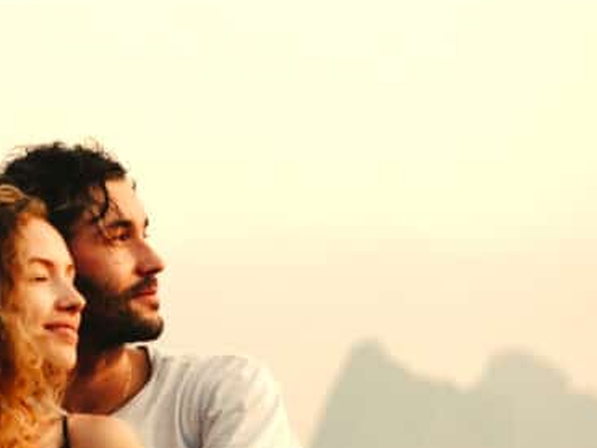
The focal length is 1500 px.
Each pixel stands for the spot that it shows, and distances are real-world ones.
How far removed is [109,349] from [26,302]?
574 millimetres

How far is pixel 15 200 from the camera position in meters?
2.05

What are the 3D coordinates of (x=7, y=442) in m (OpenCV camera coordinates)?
(-0.37, 0.28, 1.87)

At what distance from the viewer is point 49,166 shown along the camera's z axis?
2.68 meters

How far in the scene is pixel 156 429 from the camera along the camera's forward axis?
2.41 m

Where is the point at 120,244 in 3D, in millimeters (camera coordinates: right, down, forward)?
(-311, 36, 2617)

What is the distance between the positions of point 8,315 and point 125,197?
2.50 feet

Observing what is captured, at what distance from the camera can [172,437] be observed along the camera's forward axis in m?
2.41

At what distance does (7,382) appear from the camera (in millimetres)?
1908

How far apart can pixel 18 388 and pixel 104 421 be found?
4.9 inches

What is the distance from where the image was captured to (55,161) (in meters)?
2.69

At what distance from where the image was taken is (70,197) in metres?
2.65

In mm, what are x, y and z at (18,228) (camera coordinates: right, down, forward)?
(-379, 5, 2013)

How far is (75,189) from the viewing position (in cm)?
265

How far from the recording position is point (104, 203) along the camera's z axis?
264cm
